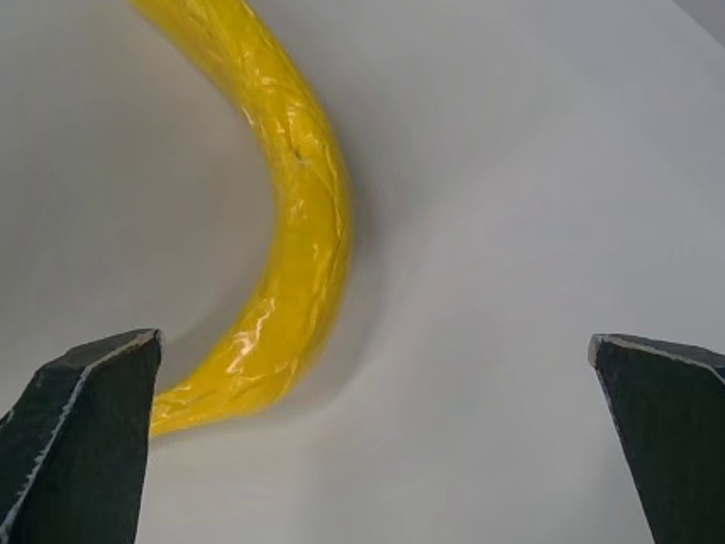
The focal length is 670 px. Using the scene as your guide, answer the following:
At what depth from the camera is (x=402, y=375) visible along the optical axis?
0.614ft

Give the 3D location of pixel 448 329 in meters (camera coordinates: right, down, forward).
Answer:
(0.025, 0.017, 0.195)

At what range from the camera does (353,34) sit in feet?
0.730

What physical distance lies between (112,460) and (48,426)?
1.4 centimetres

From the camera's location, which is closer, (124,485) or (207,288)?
(124,485)

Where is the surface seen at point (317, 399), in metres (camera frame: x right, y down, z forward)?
(-0.012, 0.034, 0.180)

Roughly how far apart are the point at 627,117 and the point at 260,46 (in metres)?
0.136

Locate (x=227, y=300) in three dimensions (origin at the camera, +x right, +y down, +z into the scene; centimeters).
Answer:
(-3.7, 0.8, 18.3)

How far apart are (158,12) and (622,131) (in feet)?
0.529

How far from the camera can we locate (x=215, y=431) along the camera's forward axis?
0.170 meters

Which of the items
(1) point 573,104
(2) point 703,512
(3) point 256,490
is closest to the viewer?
(2) point 703,512

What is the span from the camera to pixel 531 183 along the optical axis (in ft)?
0.726

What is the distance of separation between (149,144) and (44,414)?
141 millimetres

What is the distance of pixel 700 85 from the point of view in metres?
0.259

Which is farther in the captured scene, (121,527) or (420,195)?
(420,195)

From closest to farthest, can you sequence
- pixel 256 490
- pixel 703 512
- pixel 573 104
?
1. pixel 703 512
2. pixel 256 490
3. pixel 573 104

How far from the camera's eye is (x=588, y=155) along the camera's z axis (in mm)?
233

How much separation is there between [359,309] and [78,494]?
12.9 centimetres

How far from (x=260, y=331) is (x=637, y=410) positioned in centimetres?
9.5

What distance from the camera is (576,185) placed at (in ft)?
0.743

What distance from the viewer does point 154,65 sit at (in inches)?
7.94

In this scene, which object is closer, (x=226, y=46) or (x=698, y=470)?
(x=698, y=470)

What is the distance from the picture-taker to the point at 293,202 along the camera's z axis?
17.4cm
